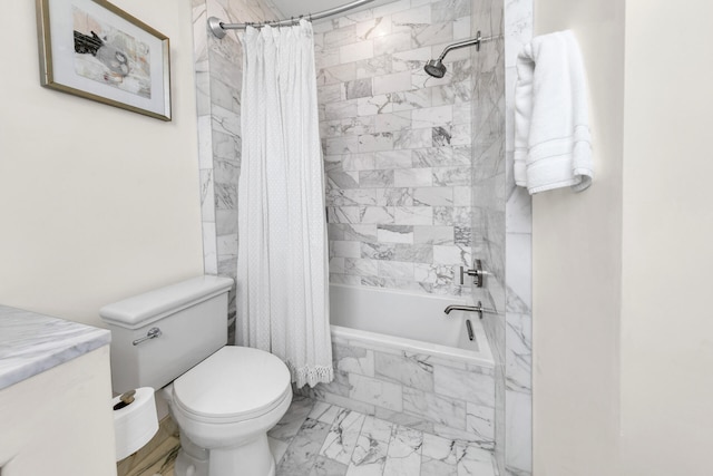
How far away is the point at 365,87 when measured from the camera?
7.11 feet

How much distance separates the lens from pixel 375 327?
222 centimetres

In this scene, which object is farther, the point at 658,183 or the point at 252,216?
the point at 252,216

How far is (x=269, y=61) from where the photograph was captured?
1425mm

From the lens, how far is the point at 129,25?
1.17m

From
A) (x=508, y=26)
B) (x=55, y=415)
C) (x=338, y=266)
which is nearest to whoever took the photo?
(x=55, y=415)

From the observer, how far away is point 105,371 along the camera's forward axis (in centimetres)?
54

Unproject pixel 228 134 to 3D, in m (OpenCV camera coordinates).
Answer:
(-0.75, -0.61, 1.59)

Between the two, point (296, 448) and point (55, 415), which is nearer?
point (55, 415)

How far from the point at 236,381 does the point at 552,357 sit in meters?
1.16

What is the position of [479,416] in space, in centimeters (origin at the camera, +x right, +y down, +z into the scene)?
(58, 84, 128)

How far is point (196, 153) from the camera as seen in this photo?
4.94ft

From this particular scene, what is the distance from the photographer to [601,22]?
61cm

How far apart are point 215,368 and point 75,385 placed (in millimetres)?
760

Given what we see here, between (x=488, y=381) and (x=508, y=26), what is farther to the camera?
(x=488, y=381)

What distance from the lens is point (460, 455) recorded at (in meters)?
1.28

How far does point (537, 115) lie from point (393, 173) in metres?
1.43

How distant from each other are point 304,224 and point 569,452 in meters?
1.28

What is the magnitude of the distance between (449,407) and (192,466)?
47.2 inches

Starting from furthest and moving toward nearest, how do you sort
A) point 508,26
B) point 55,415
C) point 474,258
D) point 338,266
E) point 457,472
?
point 338,266, point 474,258, point 457,472, point 508,26, point 55,415

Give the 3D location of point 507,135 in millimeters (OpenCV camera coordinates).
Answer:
(559, -380, 997)

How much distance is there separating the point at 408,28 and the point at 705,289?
7.40ft

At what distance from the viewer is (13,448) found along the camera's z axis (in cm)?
41
